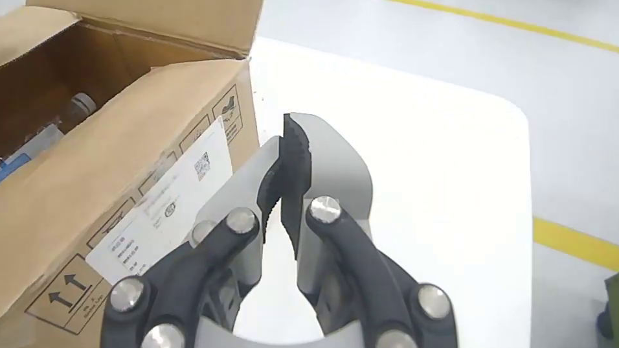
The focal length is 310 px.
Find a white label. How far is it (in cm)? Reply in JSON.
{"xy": [161, 220], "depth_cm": 21.1}
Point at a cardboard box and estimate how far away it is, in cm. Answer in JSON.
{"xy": [141, 8], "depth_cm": 28.4}
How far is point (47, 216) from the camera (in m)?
0.169
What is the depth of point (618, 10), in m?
1.958
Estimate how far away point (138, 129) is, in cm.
21.3
